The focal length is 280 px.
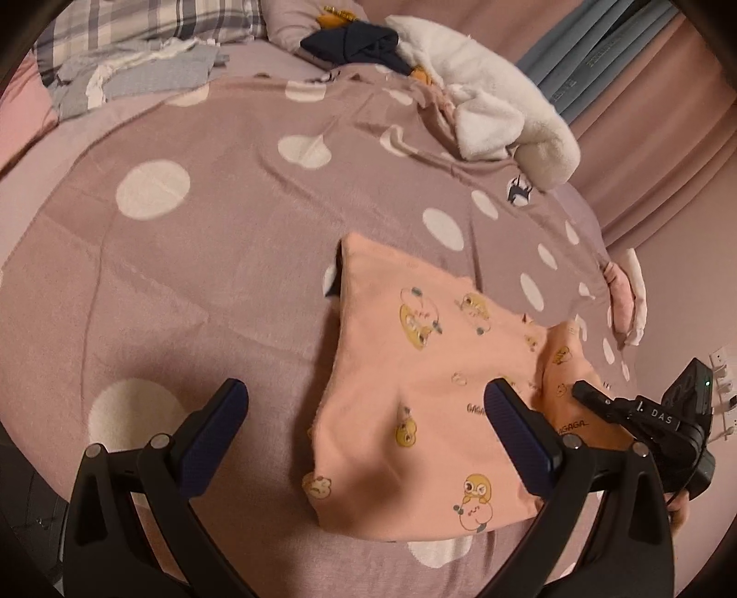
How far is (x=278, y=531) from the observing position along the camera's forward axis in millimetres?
104

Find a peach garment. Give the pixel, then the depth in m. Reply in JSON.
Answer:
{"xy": [413, 368], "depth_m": 0.172}

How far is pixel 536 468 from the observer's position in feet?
0.203

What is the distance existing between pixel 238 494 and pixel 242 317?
0.337ft

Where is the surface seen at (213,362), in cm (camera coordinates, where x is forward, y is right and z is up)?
(13.5, -8.6, -3.4)

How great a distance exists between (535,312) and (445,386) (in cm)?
27.1

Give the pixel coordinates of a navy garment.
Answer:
(354, 44)

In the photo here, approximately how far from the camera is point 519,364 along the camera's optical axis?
0.795ft

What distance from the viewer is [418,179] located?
374 mm

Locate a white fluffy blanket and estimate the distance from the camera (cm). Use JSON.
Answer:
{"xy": [496, 105], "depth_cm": 44.1}

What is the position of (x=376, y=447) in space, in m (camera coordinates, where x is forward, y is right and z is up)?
(0.136, 0.004, -0.079)

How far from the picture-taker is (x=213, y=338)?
0.465 ft

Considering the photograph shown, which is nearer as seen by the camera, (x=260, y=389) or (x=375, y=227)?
(x=260, y=389)

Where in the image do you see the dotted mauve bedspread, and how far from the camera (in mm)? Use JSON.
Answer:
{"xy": [184, 275], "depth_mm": 149}

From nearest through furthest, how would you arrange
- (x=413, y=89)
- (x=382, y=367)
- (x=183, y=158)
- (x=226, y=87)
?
(x=382, y=367) → (x=183, y=158) → (x=226, y=87) → (x=413, y=89)

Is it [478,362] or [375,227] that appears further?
[375,227]

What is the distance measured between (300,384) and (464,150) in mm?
540

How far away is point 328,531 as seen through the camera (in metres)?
0.113

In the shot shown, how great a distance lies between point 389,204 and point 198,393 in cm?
26.1

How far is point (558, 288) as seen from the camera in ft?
1.544

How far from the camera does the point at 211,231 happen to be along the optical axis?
17.3 centimetres
